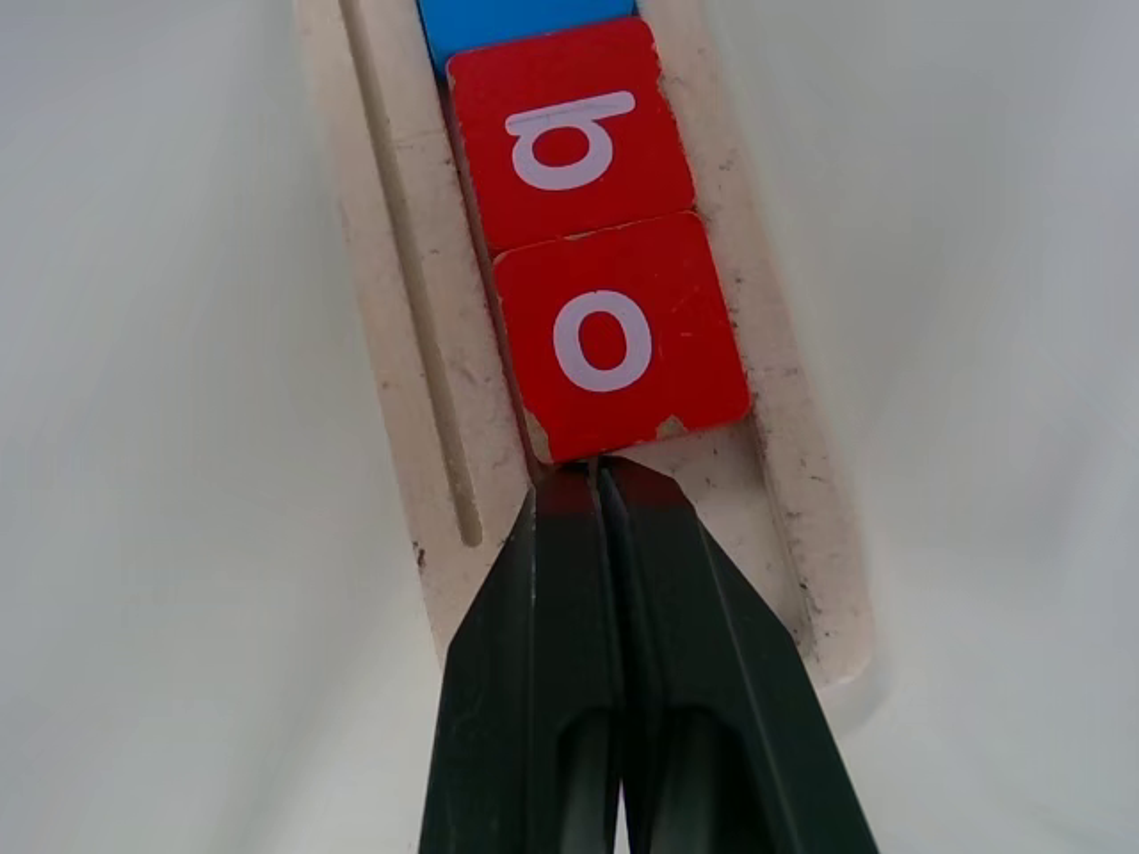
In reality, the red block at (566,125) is 29 millimetres wide.
